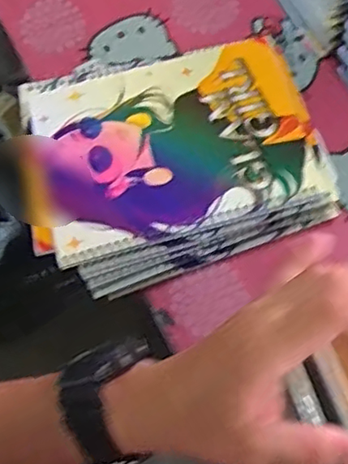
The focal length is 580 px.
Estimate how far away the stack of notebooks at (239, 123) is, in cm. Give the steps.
Endpoints: (31, 228), (312, 125)
Real size ≈ 24.0 cm
Size in the image = √((312 - 31)² + (228 - 125)²) = 299 px
Distance = focal length × real size / size in the image = 580 × 24.0 / 299 = 46.6 cm
